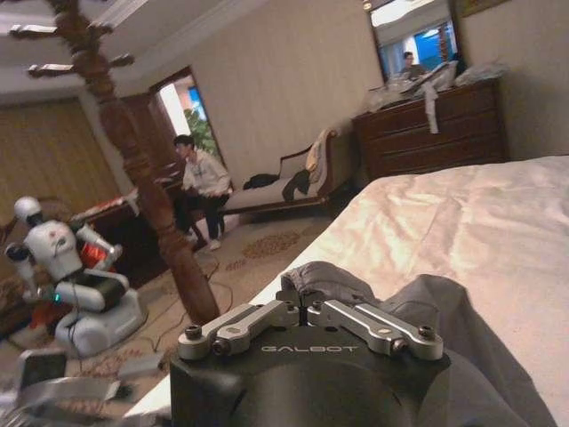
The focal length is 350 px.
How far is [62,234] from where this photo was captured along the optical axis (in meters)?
2.446

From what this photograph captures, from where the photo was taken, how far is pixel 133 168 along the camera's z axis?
94.8 cm

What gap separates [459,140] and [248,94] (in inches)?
99.70

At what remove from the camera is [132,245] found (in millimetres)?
3410

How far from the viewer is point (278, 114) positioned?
13.746 feet

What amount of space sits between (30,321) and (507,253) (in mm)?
3814

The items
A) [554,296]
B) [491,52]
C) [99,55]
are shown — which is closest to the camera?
[554,296]

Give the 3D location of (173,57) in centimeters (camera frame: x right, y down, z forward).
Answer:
(-144.7, -215.0, 468.2)

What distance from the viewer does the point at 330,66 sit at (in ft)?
11.977

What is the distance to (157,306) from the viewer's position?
278.5cm

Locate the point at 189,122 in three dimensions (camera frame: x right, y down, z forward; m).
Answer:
(-1.330, -1.374, 5.084)

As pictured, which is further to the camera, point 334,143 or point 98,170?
point 98,170

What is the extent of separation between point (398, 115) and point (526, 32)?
1137mm

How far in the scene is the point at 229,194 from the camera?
165.84 inches

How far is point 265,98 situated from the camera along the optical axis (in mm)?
4199

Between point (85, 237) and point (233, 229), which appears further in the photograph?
point (233, 229)

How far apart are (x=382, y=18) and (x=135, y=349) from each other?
11.207 ft

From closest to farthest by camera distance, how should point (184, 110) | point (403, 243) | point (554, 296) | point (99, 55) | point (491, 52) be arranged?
point (554, 296) → point (99, 55) → point (403, 243) → point (491, 52) → point (184, 110)

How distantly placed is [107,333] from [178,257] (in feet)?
5.438

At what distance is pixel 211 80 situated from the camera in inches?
177.95

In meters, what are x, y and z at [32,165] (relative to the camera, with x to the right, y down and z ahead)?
(-3.227, -0.653, 4.480)

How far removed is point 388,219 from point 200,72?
4.074m

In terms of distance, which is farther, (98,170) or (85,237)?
(98,170)
